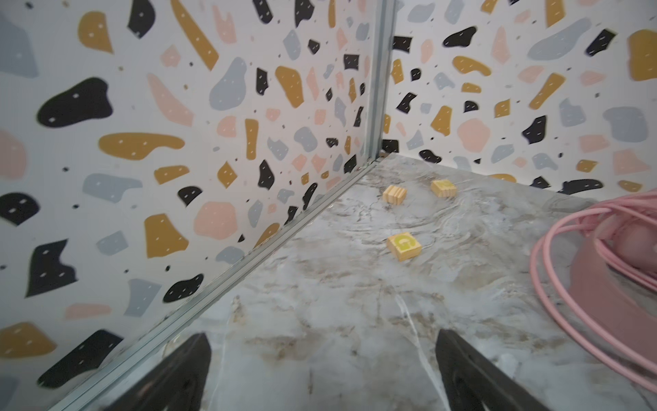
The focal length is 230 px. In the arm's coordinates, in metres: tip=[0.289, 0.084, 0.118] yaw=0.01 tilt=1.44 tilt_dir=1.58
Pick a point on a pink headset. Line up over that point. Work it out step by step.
Pink headset: pixel (594, 294)
Spot straight below the gripper: below the picture
Offset right in the picture ≈ 0.246 m
Offset up in the picture ≈ 0.083 m
Picture right, in the arm's axes = (cos(yaw), sin(yaw)) = (cos(0.01), sin(0.01)) = (1.000, 0.010)
Picture up, in the arm's axes = (-sin(yaw), cos(yaw)) = (-0.010, 1.000)
Move = offset right × picture right + offset up × picture up = 0.246 × (1.000, 0.010) + 0.083 × (-0.010, 1.000) = (0.245, 0.085) m
Goal = tip + move = (0.289, 0.084) + (0.245, 0.085) = (0.534, 0.169) m
Length of the move = √(0.245² + 0.085²) = 0.259 m
Lined up before moving (within 0.02 m)? 0.259 ≥ 0.02, so no
